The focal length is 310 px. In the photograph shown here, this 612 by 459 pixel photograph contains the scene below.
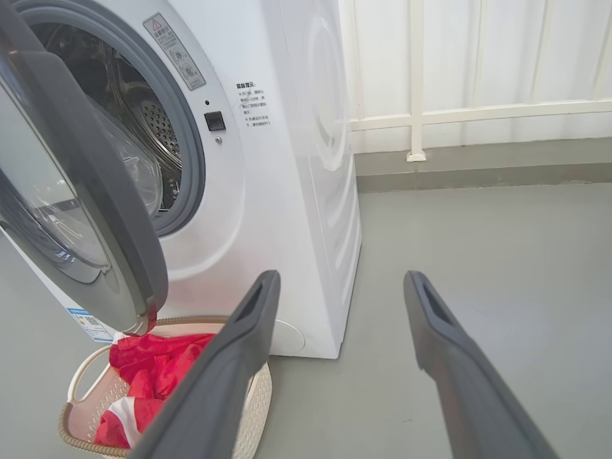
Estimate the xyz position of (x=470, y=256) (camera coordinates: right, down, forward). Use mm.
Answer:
(399, 66, 728)

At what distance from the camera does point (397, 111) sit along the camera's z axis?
1.027 meters

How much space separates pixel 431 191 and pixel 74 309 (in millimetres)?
1014

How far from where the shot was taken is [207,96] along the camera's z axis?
356mm

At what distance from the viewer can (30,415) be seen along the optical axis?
60.0cm

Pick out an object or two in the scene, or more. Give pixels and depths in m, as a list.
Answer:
- white railing (530, 109): 0.924 m
- grey warning sticker (174, 51): 0.336 m

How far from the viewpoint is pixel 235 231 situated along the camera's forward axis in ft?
1.436

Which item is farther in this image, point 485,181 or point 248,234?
point 485,181

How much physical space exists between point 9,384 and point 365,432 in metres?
0.751

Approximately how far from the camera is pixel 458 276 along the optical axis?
0.680m

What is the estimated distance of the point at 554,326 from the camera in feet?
1.709

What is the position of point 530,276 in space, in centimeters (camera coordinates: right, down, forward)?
(48.6, 10.2, 63.5)

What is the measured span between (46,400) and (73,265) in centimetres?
36.5

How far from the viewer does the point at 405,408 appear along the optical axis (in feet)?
1.517

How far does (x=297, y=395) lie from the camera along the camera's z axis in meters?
0.522

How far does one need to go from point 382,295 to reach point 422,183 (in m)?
0.503

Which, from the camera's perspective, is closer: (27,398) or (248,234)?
(248,234)

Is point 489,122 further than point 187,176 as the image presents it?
Yes
